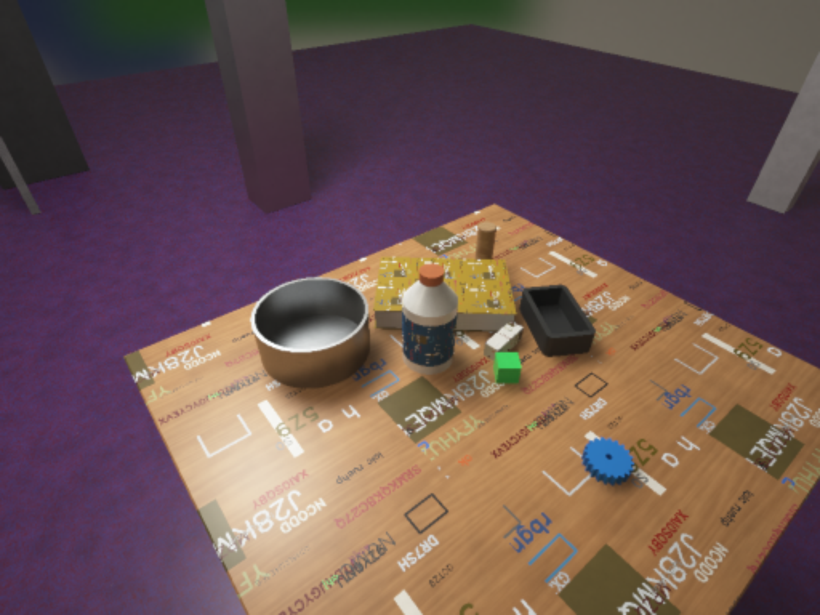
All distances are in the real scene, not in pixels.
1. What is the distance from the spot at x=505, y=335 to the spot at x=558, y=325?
3.9 inches.
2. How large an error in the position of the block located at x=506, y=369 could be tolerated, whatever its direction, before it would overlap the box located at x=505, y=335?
0.3 inches.
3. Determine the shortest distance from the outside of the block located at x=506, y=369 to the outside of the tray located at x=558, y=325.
2.0 inches.
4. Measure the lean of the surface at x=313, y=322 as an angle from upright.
88°.
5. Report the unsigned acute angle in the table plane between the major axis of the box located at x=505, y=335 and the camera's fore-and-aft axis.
42°.
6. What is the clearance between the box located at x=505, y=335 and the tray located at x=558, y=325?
0.7 inches.
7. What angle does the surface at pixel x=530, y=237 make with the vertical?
90°.
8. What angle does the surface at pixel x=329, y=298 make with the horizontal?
89°.
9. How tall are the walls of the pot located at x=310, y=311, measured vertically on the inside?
2.5 inches.
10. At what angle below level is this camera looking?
39°.
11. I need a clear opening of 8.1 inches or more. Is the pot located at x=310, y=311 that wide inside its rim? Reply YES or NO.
NO.
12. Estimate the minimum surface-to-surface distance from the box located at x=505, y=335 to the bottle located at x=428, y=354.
1.6 inches.
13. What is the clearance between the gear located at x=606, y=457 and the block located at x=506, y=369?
4.5 inches.
